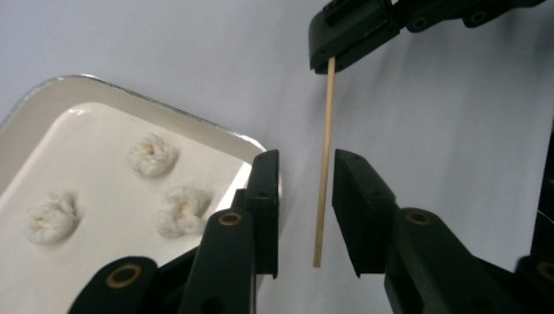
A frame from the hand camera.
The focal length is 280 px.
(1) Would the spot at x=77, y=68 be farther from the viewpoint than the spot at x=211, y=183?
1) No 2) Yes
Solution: 2
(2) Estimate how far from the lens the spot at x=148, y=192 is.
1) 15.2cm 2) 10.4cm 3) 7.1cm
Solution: 1
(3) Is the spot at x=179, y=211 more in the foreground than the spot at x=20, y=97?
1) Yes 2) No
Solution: 1
